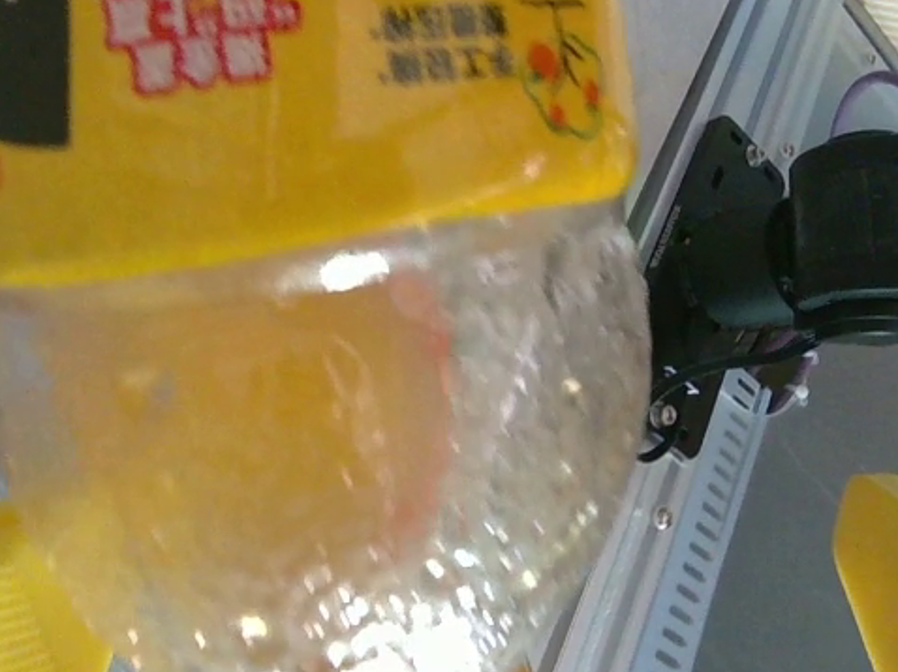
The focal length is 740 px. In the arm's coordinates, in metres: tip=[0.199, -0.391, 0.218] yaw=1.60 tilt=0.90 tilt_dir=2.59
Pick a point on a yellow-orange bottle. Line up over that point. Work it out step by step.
Yellow-orange bottle: at (260, 76)
Spot straight below the gripper: (159, 466)
Offset right in the image ≈ -0.041 m, ignoring height (the point only appears right of the landing spot because of the viewpoint)
Offset up in the image ≈ 0.036 m
Image right, in the arm's axes = (cos(yaw), sin(yaw)) = (cos(1.60), sin(1.60)) = (-0.029, 1.000)
Image up, in the arm's axes = (-sin(yaw), cos(yaw)) = (-1.000, -0.029)
Move = offset right · image right + offset up · image up = -0.041 · (-0.029, 1.000) + 0.036 · (-1.000, -0.029) = (-0.035, -0.042) m
New position = tip + move = (0.199, -0.391) + (-0.035, -0.042) = (0.164, -0.433) m
Distance to move = √((-0.035)² + (-0.042)²) = 0.055 m
Lined up before moving (within 0.02 m)? 0.055 ≥ 0.02, so no
